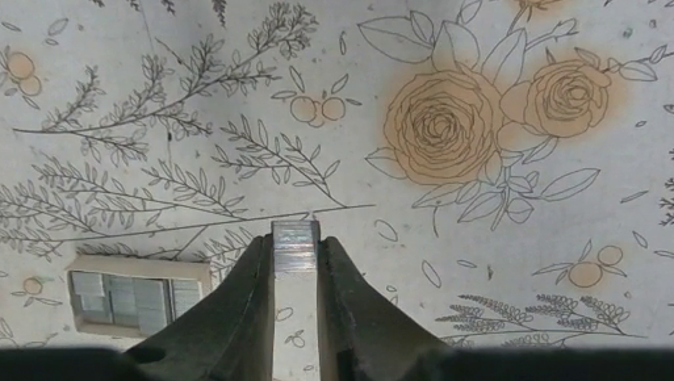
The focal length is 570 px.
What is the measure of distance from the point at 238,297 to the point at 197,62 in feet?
0.389

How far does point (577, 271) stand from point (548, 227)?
2.1cm

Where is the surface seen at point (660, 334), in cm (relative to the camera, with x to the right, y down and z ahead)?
(12.1, 5.4, 22.2)

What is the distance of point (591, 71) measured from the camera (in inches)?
7.44

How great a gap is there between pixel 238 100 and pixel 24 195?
9.8cm

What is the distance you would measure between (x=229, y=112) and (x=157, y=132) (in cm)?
2.9

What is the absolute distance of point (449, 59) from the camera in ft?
0.624

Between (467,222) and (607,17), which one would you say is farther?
(467,222)

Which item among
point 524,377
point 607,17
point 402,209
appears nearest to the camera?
point 524,377

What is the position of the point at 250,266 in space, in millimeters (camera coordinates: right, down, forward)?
(-18, 16, 118)

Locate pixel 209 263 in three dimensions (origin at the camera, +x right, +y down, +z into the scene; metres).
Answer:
(-0.051, 0.029, 0.224)

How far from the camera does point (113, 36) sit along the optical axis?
0.193m

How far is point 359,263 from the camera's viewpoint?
0.220 meters

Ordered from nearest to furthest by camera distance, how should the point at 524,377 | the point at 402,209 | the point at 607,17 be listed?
1. the point at 524,377
2. the point at 607,17
3. the point at 402,209

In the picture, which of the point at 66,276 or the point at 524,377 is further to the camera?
the point at 66,276

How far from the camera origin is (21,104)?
0.670 ft

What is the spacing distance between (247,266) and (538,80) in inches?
4.85

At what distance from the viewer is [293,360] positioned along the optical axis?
23.8 cm

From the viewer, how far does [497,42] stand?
0.615 feet

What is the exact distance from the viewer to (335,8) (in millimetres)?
186

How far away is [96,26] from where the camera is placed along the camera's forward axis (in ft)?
0.632

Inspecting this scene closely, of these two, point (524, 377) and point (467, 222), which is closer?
point (524, 377)

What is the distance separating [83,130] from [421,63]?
0.412 feet
